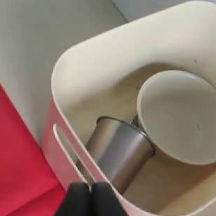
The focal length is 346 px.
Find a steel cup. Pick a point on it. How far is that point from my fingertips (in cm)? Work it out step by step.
Where the fingertips would meet: pixel (92, 208), depth ≈ 12.0 cm
Steel cup: pixel (119, 150), depth ≈ 36.4 cm
Ahead = object depth - fingertip depth = 36.4 - 12.0 = 24.4 cm
Right of the fingertips ≈ 3.1 cm
Down from the fingertips ≈ 0.7 cm
Total distance = √(ahead² + right² + down²) = √(24.4² + 3.1² + 0.7²) = 24.6 cm
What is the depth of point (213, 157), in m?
0.401
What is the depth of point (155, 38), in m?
0.395
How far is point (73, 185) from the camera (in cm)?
11.2
